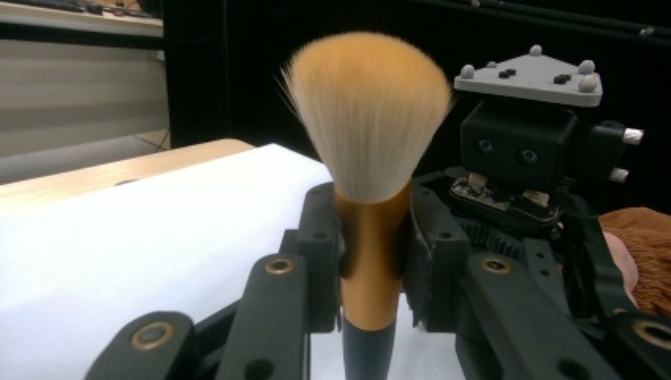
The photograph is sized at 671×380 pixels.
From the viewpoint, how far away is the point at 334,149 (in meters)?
0.077

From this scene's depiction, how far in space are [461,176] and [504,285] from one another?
0.138 m

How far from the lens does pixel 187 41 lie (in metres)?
1.192

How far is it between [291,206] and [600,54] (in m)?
0.888

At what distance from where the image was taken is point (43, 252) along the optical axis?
0.918ft

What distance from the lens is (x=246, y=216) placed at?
0.392m

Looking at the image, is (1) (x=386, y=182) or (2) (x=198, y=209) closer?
(1) (x=386, y=182)

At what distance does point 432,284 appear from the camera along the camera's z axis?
0.076 m

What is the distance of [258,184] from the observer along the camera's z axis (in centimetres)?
46.8

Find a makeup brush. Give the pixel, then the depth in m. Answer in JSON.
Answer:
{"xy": [367, 119], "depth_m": 0.071}

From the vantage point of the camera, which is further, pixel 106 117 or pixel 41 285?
pixel 106 117

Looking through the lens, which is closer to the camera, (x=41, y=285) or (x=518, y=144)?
(x=518, y=144)

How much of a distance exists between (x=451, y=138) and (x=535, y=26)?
0.360 metres

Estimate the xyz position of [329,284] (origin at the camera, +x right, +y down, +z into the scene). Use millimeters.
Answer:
(-1, 21, 77)

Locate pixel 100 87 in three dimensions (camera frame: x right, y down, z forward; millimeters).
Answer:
(-961, -416, 1389)

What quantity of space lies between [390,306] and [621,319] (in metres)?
0.053

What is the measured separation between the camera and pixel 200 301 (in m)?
0.268

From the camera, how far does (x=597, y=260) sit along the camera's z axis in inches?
5.21
